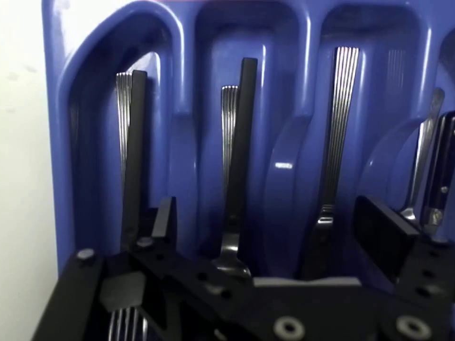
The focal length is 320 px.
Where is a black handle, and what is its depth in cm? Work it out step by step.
Location: (451, 123)
Edges: (432, 224), (454, 111)
Apparent span = √((454 - 432)² + (224 - 111)²) = 115 px
Actual span ≈ 7.9 cm
Distance = focal length × actual span / apparent span = 320 × 7.9 / 115 = 22.0 cm
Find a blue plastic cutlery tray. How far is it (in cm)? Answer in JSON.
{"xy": [432, 43], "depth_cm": 17.8}
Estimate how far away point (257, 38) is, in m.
0.209
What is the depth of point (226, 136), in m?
0.220
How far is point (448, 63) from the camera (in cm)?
21.1
